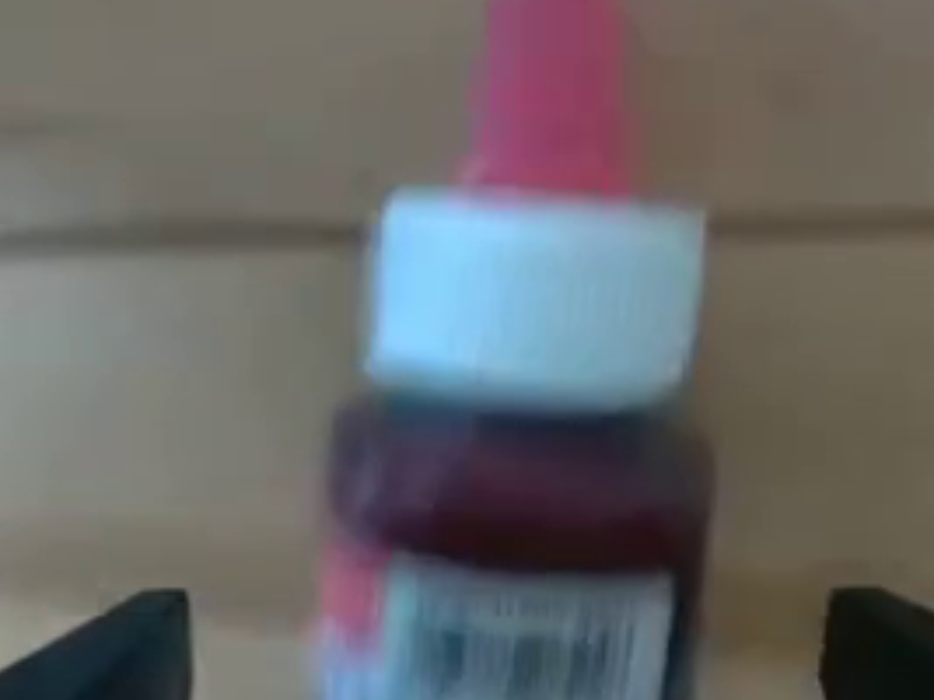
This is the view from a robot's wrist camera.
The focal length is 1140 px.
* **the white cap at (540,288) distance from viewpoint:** 0.086 meters
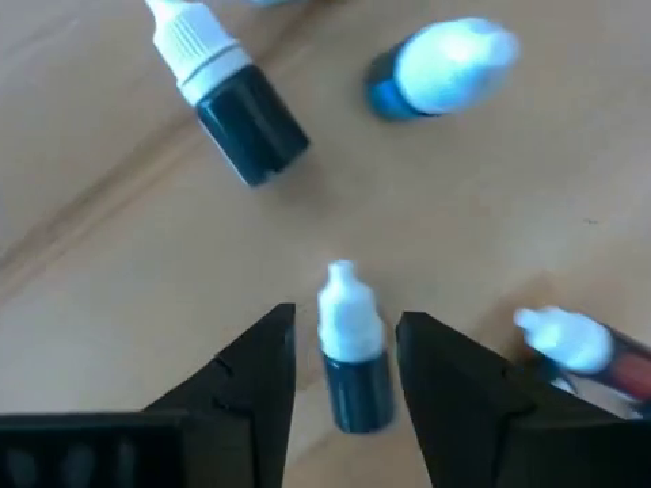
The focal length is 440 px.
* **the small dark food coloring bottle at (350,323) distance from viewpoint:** 0.104 meters
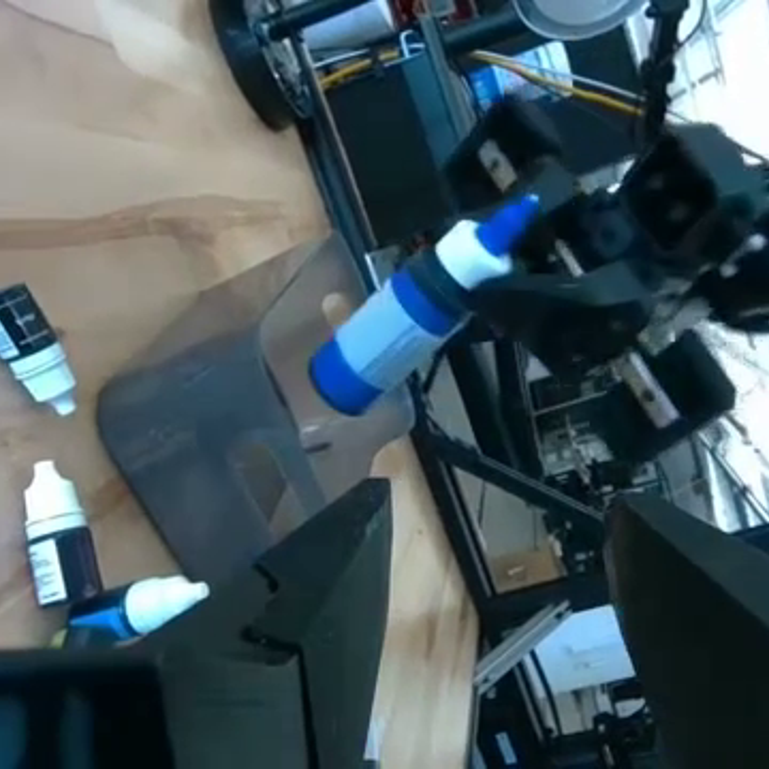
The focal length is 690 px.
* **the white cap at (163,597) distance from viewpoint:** 0.194 meters
